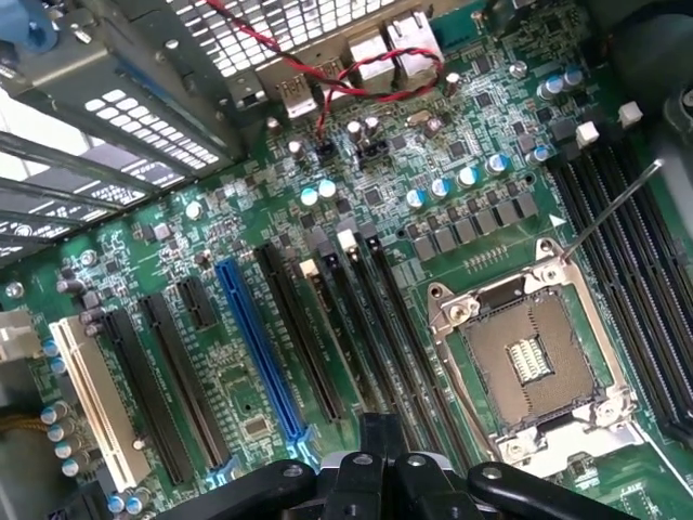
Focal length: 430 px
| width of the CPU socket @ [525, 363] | 7.8 cm |
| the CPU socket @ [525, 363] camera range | 20.5 cm |
